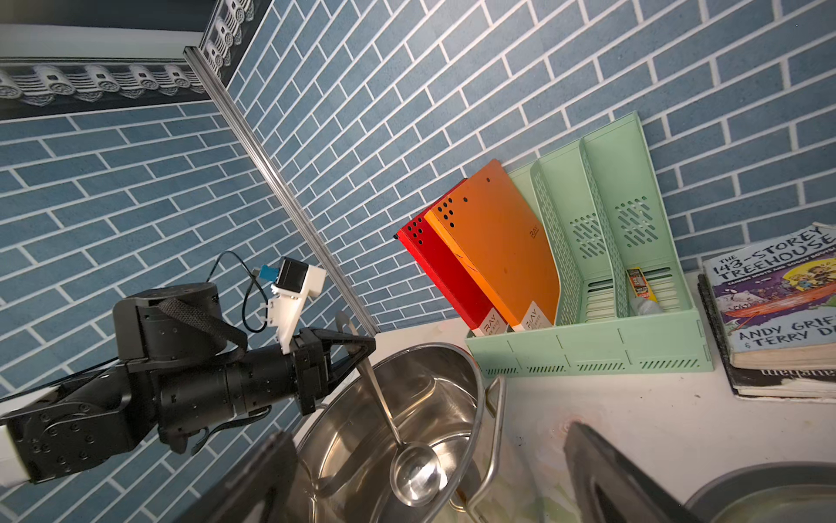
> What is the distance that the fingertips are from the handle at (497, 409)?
approximately 0.198m
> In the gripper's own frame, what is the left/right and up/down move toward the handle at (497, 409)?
0.067m right / 0.137m down
